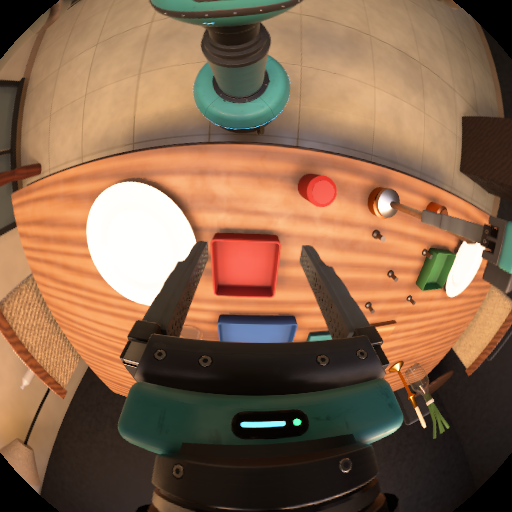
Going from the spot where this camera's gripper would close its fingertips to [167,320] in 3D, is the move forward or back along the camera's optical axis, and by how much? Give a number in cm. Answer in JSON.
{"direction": "back", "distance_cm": 9.0}

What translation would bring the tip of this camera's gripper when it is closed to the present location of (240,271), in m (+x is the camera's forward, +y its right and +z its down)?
(0.187, -0.027, 0.032)

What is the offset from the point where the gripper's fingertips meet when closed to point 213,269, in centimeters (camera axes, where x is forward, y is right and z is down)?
(14.8, -6.9, 2.6)

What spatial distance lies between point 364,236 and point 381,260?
3.20 inches

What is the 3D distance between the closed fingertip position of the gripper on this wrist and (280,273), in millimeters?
204

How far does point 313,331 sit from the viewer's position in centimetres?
44.3

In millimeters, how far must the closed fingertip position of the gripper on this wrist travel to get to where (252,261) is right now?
179

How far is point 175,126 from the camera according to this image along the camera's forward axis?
84.6 cm

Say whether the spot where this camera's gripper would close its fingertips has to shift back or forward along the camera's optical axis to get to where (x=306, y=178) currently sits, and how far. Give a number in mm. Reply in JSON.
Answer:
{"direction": "forward", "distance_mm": 91}

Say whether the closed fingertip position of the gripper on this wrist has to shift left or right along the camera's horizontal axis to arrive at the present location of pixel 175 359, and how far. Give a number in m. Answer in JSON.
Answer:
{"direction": "left", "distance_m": 0.024}

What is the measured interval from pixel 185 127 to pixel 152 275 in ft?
3.00

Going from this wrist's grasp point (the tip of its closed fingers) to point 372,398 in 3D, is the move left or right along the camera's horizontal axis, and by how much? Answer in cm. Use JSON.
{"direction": "right", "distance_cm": 3.5}

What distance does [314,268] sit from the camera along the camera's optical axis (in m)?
0.13

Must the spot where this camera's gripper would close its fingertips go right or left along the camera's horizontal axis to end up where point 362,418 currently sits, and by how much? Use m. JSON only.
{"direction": "right", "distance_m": 0.029}

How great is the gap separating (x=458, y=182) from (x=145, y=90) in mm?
2462

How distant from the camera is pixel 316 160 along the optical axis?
27.2 cm

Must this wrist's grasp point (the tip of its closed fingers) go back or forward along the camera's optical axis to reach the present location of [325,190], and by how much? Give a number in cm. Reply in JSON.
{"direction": "forward", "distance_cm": 6.9}

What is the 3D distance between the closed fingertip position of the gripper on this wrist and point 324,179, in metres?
0.15

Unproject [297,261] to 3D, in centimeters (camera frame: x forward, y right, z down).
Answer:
(35.3, 7.6, 1.0)

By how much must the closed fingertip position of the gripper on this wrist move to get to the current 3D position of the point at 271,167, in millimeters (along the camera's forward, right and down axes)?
(109, 25, -133)
